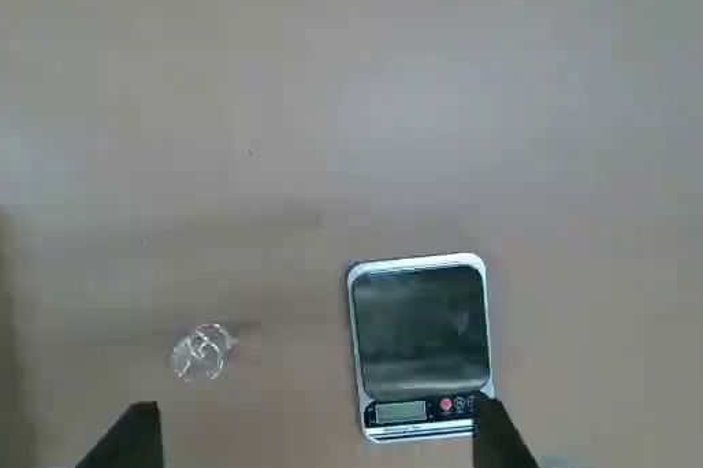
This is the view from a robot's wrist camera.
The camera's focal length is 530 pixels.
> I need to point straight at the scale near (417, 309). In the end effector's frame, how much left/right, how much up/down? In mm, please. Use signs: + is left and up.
-78, -90
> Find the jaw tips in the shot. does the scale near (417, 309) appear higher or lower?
higher
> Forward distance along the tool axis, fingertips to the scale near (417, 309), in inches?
15.6
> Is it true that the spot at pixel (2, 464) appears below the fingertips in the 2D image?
yes
